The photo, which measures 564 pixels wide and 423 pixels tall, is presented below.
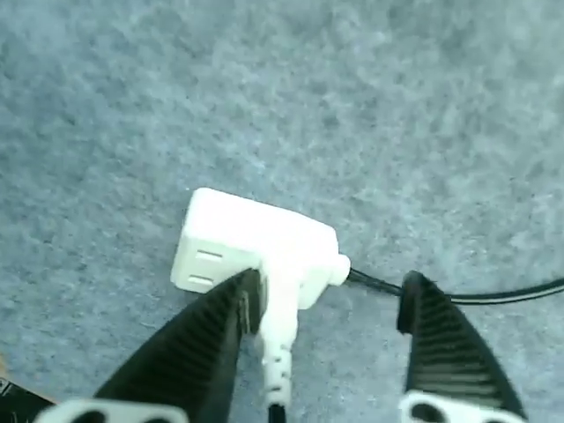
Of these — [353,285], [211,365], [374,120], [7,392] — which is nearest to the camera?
[211,365]

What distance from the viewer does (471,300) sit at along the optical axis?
0.14m

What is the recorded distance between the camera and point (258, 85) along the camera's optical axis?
0.343 feet

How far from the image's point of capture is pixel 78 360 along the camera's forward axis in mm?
161

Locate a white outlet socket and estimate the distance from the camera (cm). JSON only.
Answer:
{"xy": [242, 233], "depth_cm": 12.1}

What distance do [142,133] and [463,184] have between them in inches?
3.71

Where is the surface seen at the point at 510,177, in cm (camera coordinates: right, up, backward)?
(6.4, 1.0, -11.7)

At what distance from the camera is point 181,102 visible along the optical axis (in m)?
0.11

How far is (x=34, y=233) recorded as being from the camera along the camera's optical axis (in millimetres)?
130

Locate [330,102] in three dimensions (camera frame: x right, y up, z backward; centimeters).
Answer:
(1.0, 2.9, -10.6)

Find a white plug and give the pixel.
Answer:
(280,318)

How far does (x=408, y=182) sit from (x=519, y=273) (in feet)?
0.18

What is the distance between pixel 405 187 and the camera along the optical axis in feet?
0.39

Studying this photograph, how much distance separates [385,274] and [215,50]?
0.09 m

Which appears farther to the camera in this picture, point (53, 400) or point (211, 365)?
point (53, 400)

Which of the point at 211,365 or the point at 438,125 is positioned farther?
the point at 438,125

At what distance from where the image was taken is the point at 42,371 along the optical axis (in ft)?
0.54

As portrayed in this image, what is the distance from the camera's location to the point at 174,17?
97 millimetres
